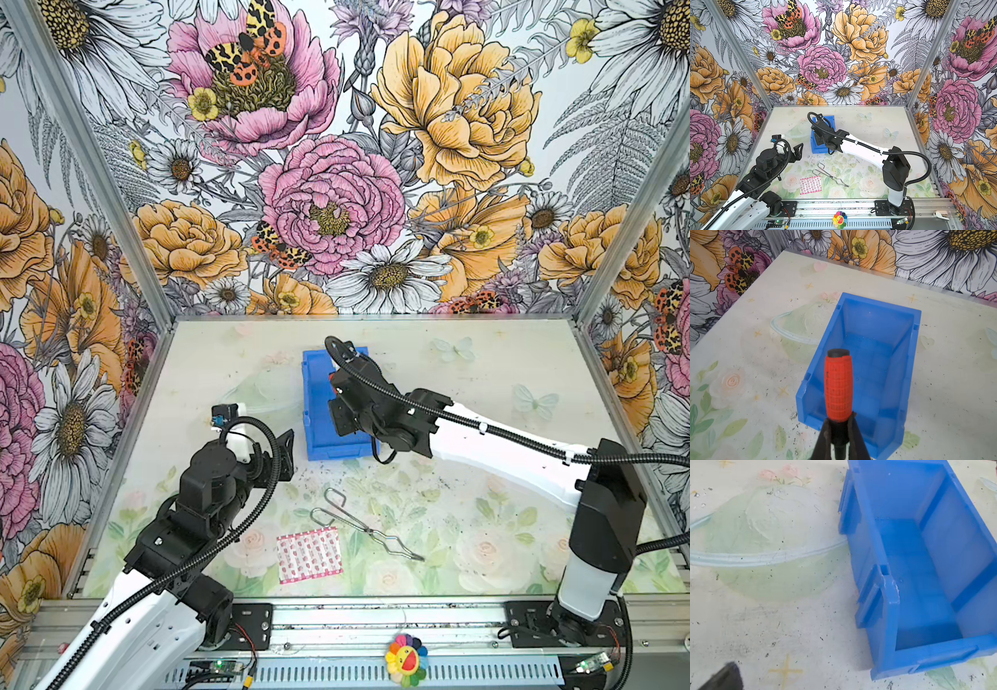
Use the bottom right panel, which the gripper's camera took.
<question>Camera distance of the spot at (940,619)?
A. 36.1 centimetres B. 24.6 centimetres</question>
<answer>A. 36.1 centimetres</answer>
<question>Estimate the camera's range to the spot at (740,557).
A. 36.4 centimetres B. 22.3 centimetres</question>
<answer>A. 36.4 centimetres</answer>
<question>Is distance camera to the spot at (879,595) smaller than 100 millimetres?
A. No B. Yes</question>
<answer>A. No</answer>
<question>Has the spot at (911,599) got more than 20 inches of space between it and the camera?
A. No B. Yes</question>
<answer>A. No</answer>
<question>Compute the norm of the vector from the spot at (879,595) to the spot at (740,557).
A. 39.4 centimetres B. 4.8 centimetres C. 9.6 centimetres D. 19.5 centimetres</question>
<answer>D. 19.5 centimetres</answer>
